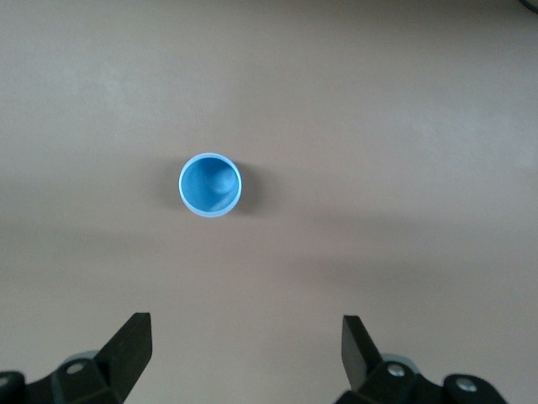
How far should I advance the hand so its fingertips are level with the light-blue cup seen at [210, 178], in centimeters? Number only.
34.8
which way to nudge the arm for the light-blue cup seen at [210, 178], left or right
left
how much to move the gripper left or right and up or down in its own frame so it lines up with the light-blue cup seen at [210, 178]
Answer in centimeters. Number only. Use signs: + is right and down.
[-7.9, -5.8]
